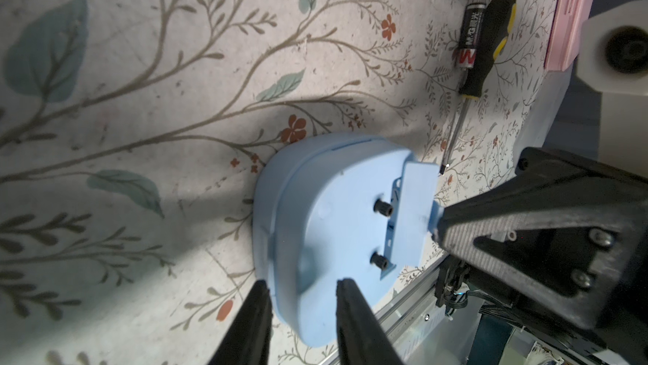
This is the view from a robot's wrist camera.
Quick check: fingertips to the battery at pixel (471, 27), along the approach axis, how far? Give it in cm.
15.9 cm.

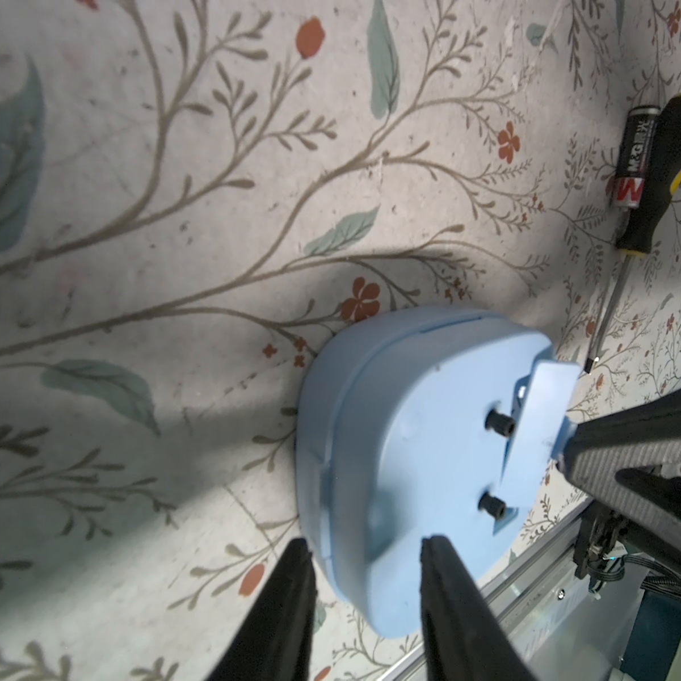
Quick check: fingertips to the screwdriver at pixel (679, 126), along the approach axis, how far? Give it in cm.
16.5 cm.

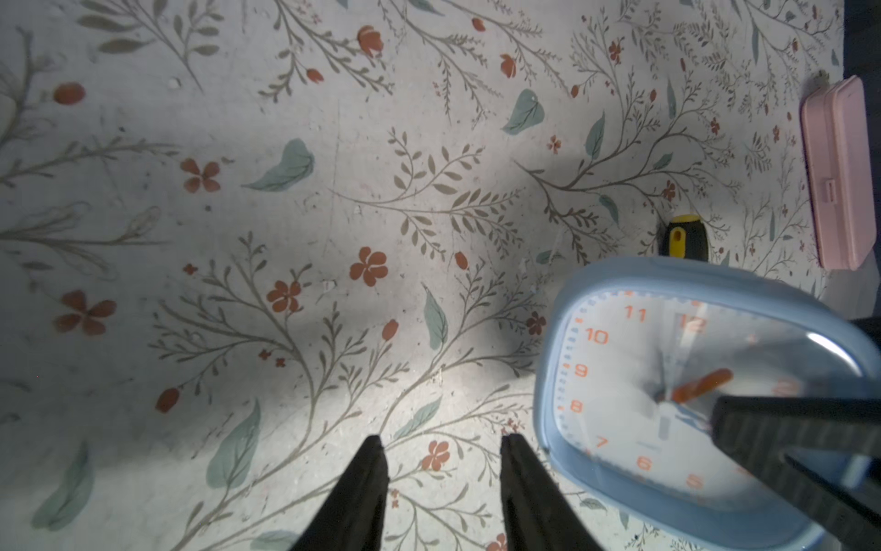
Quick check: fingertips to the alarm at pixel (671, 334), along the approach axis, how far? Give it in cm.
2.1 cm.

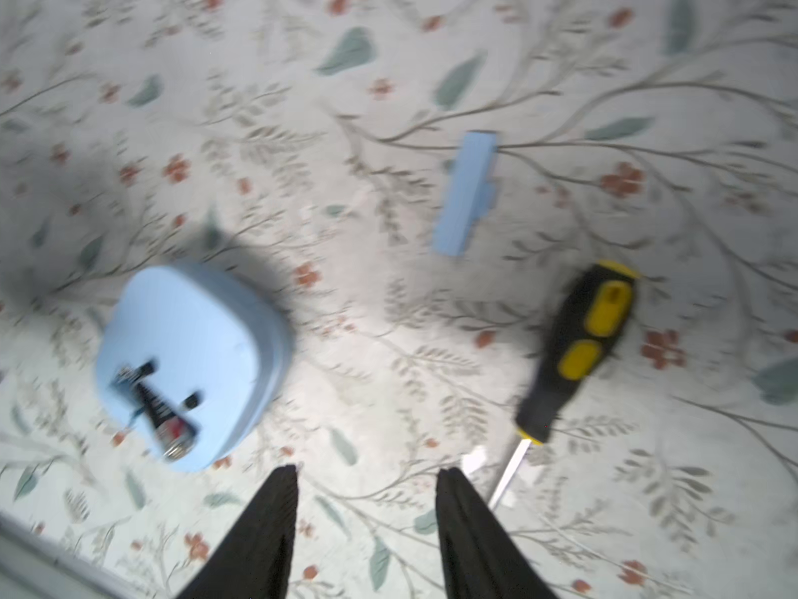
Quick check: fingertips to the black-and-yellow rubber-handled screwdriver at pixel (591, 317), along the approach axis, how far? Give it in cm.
6.4 cm.

